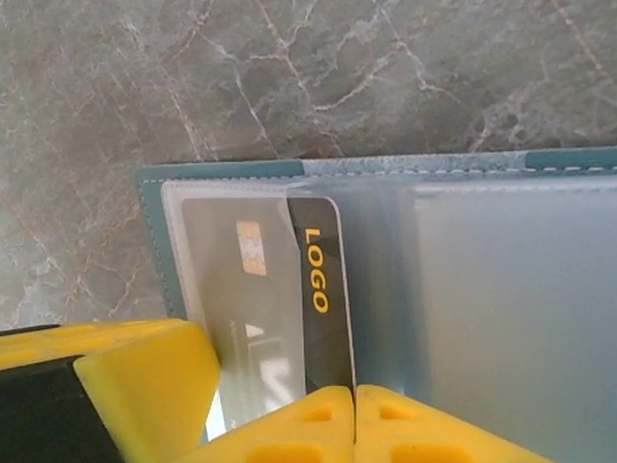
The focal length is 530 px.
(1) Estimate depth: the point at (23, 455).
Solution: It's 90 mm away.
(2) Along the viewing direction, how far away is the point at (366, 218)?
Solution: Estimated at 86 mm.
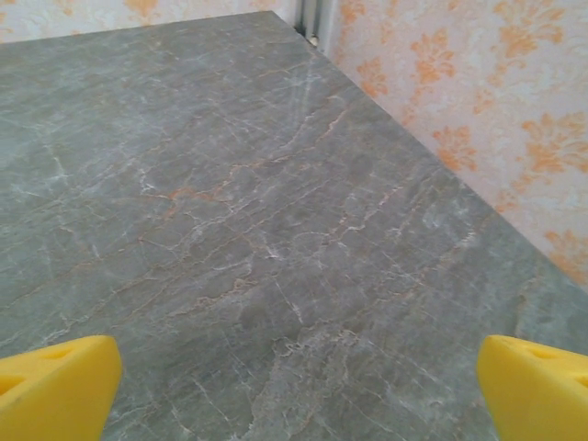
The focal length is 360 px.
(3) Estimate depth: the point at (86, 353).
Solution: It's 80 mm away.
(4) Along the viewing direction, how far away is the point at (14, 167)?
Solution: Estimated at 248 mm.
